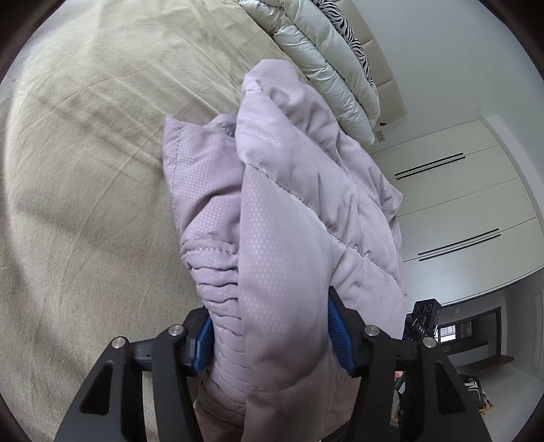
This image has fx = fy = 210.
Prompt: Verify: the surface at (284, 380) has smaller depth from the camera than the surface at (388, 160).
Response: Yes.

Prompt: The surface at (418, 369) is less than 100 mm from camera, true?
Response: Yes.

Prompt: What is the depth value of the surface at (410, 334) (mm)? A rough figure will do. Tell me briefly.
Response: Maybe 320 mm.

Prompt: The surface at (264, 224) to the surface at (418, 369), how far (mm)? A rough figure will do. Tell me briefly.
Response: My estimate is 77 mm.

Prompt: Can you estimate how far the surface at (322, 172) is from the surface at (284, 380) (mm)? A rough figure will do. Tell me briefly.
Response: 107 mm

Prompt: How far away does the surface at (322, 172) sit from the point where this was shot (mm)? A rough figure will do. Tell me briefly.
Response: 113 mm from the camera.

